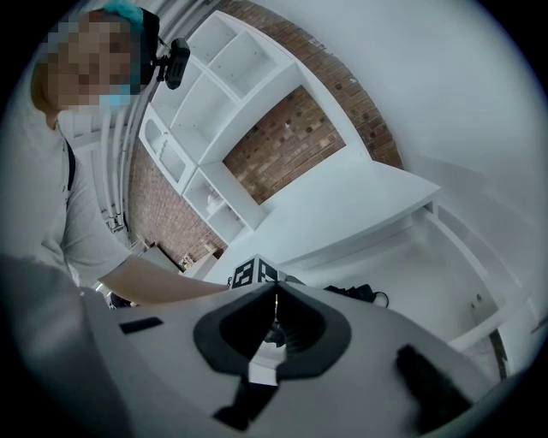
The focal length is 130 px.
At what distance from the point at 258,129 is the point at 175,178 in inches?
26.06

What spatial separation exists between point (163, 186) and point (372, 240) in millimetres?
1933

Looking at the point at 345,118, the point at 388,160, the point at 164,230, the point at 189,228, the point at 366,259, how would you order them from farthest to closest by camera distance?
the point at 164,230, the point at 189,228, the point at 388,160, the point at 345,118, the point at 366,259

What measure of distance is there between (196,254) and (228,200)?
1479 millimetres

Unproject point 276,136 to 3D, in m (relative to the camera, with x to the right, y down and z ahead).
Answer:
(0.008, -0.526, 0.781)

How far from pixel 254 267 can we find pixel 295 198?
60.1 cm

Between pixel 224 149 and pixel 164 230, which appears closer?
pixel 224 149

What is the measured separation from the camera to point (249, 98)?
439 mm

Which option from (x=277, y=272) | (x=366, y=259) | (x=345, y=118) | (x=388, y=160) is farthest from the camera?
(x=388, y=160)

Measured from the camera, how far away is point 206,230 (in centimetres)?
140.1

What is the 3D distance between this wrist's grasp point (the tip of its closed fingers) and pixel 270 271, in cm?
11.5

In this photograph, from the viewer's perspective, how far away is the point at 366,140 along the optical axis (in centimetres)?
65.6

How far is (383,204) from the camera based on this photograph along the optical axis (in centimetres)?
23.5

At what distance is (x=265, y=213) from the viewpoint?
0.959 meters

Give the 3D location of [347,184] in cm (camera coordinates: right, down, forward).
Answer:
(27.3, -11.8, 44.7)

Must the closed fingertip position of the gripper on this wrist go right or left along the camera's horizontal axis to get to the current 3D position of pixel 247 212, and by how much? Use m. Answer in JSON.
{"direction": "left", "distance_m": 0.169}

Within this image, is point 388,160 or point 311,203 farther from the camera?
point 388,160

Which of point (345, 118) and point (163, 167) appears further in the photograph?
point (163, 167)

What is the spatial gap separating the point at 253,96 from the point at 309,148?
1.543 ft

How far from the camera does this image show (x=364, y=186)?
349mm

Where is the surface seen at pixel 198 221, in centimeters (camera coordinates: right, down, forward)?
(-88.5, 6.5, 136.5)

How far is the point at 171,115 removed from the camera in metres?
0.625

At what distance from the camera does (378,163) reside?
0.383 meters

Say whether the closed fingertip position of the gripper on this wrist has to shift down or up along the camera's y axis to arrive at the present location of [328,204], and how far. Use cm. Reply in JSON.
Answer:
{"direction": "up", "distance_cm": 9.4}

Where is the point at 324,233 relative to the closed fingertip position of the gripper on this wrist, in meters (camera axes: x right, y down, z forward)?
(0.136, -0.007, 0.215)

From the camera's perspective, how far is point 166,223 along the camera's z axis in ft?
5.179

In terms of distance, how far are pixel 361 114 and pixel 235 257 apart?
3.683 ft
